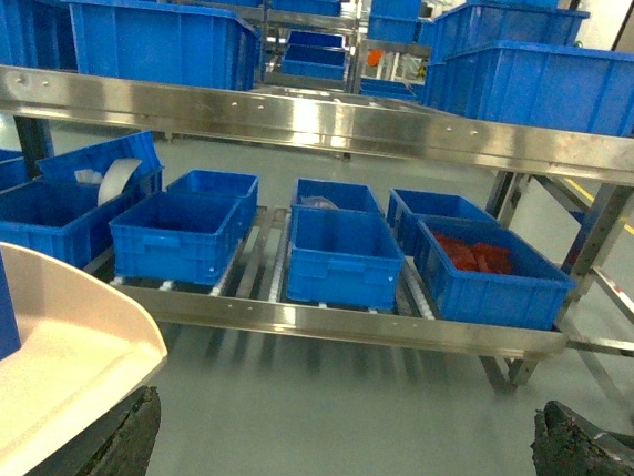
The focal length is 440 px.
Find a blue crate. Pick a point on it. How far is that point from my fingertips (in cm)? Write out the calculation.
Where the fingertips would meet: pixel (336, 376), depth ≈ 10.1 cm
Blue crate: pixel (356, 269), depth ≈ 129.3 cm
Ahead = object depth - fingertip depth = 129.3 - 10.1 = 119.2 cm
Right of the fingertips ≈ 16.3 cm
Down from the fingertips ≈ -4.5 cm
Distance = √(ahead² + right² + down²) = √(119.2² + 16.3² + (-4.5)²) = 120.4 cm
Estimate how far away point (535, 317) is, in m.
1.30
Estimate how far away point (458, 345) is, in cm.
132.6
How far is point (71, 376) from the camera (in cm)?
27.2
